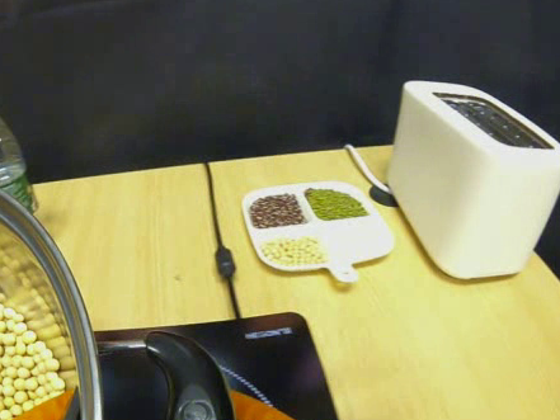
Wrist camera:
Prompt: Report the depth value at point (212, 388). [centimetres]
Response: Looks like 11.5 centimetres.

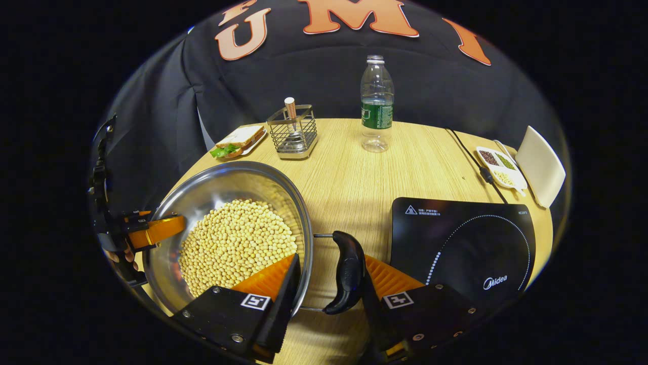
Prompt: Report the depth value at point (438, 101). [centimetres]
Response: Looks like 36.0 centimetres.

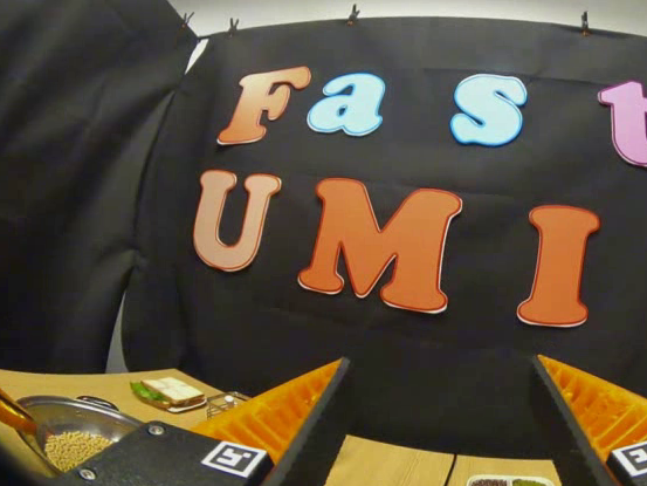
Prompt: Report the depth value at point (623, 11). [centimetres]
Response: Looks like 121.1 centimetres.

